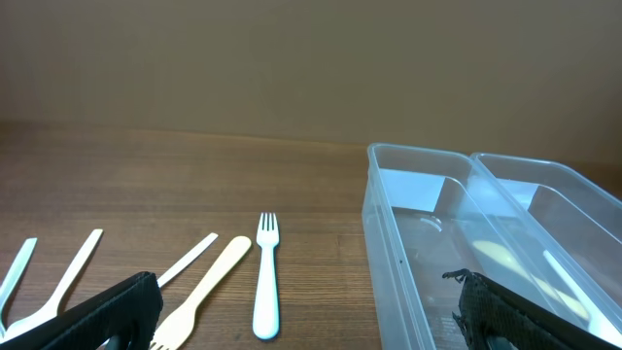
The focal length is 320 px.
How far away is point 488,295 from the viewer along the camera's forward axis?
0.081 m

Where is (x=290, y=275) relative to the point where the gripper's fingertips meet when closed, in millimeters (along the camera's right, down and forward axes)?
(-22, 69, 229)

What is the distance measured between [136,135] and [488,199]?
1.830 feet

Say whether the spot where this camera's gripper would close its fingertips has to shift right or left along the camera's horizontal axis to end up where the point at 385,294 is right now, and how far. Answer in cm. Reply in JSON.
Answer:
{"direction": "right", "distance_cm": 6.6}

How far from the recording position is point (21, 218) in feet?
1.142

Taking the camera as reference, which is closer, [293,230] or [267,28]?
[293,230]

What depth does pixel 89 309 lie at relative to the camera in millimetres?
69

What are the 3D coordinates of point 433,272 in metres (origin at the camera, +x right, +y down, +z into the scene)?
(0.135, 0.108, 0.349)

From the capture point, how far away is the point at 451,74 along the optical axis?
57.2 centimetres

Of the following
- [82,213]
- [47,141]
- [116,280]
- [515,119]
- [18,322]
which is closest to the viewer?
[18,322]

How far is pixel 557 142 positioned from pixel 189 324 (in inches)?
30.17

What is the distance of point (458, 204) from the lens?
1.373ft

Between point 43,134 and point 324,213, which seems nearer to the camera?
point 324,213

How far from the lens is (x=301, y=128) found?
24.02 inches

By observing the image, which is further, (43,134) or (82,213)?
(43,134)

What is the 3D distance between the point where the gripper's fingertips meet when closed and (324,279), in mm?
240

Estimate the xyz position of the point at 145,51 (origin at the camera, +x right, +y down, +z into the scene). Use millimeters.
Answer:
(-278, -208, 521)

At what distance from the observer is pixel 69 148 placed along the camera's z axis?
49.3cm

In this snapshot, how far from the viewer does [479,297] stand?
0.279ft

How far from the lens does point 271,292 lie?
0.297 metres

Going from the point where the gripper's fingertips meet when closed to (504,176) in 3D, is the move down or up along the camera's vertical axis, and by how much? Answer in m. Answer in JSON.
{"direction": "up", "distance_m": 0.033}

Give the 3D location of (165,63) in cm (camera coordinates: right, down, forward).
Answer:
(-24.9, -19.0, 53.3)

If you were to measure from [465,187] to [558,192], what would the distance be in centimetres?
12.4

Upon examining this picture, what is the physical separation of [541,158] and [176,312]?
758 mm

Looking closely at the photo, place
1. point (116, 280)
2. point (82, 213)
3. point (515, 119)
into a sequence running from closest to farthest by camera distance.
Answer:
point (116, 280)
point (82, 213)
point (515, 119)

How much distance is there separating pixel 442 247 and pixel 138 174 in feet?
1.400

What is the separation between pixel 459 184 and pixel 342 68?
0.285 metres
